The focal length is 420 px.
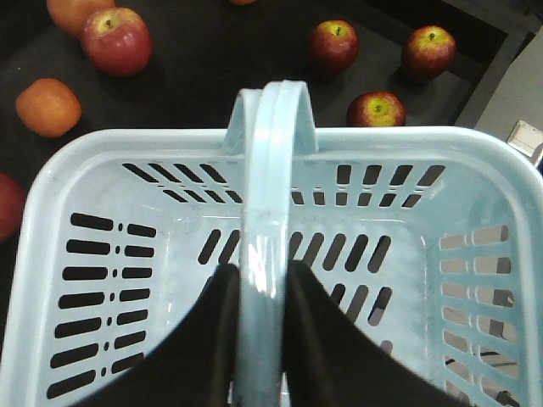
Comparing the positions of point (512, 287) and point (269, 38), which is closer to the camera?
point (512, 287)

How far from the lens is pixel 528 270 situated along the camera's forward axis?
0.194m

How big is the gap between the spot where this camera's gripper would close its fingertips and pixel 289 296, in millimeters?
21

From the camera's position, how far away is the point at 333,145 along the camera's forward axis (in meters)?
0.219

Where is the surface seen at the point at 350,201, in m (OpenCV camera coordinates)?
(0.063, 0.013, 0.305)

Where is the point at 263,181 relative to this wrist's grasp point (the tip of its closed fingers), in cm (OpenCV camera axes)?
(0.0, -3.1, -0.6)

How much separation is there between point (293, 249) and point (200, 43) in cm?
43.5

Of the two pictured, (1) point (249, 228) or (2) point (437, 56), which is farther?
(2) point (437, 56)

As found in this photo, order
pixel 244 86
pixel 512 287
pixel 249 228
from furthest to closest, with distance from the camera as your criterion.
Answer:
pixel 244 86 > pixel 512 287 > pixel 249 228

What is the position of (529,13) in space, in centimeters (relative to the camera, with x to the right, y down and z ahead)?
(38.6, -24.8, 61.3)

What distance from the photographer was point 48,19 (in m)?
0.667

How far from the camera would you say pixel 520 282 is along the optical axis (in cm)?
19.7

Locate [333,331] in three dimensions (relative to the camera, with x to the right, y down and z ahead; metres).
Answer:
(0.014, 0.029, 0.082)

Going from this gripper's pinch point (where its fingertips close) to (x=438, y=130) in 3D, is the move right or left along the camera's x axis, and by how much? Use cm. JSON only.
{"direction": "right", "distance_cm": 8.4}

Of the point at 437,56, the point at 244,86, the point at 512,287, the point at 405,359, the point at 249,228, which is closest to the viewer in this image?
the point at 249,228

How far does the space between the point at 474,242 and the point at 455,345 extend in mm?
77

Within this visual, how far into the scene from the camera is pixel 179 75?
63.1cm

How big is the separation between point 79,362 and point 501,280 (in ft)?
0.793

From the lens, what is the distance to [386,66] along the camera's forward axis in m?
0.648

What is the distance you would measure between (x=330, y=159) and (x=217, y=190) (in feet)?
0.344

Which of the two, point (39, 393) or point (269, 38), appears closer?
point (39, 393)

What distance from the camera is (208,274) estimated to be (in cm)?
34.8

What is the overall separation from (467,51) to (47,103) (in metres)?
0.607

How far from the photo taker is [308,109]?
0.156m

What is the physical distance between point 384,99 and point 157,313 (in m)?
0.370

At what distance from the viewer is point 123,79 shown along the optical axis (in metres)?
0.624

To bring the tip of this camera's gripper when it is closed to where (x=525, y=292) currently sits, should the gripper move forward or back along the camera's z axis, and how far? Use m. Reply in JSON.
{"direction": "forward", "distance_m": 0.073}
